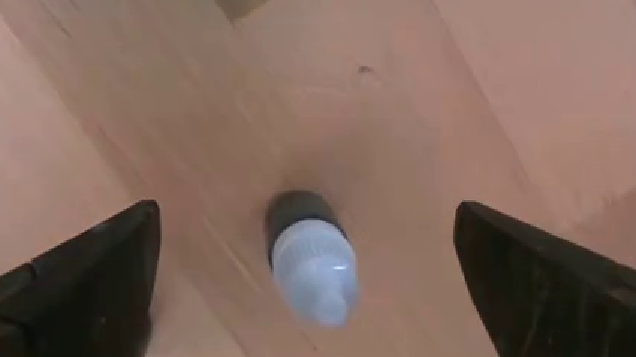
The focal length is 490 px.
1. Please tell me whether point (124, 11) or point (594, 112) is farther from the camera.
point (594, 112)
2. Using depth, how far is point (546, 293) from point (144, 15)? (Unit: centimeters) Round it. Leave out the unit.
10
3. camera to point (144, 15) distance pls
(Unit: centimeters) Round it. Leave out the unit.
12
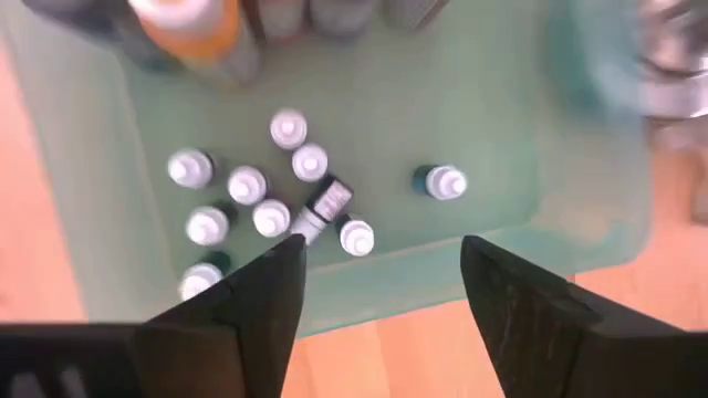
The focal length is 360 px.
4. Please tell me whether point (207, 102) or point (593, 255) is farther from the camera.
point (593, 255)
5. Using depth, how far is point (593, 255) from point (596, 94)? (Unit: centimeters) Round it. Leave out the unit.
11
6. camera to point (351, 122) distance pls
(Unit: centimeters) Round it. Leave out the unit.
21
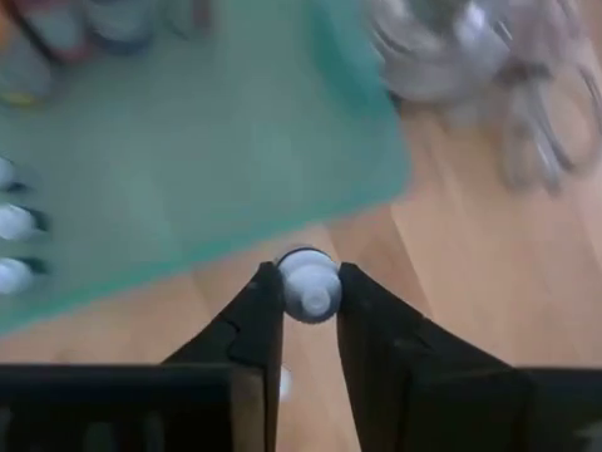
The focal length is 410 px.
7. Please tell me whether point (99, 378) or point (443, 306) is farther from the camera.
point (443, 306)
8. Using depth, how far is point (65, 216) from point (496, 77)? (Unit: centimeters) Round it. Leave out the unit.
30
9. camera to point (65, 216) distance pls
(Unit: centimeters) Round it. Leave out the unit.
24
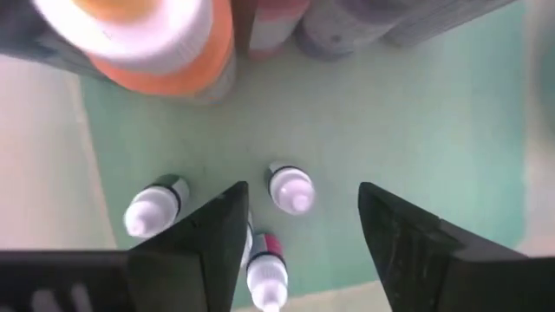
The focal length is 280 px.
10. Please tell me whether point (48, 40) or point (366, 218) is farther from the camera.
point (366, 218)
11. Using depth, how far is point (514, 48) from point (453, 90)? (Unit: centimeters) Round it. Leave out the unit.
4
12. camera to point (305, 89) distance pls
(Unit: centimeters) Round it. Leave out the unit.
14
